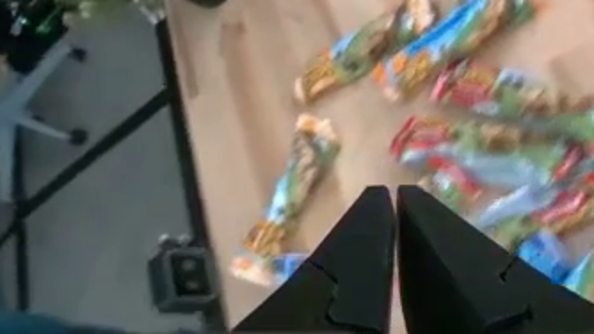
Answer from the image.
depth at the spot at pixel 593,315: 6 cm.
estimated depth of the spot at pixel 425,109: 42 cm.
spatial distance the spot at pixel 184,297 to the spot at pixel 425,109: 24 cm.
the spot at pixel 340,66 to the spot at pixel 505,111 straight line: 15 cm.
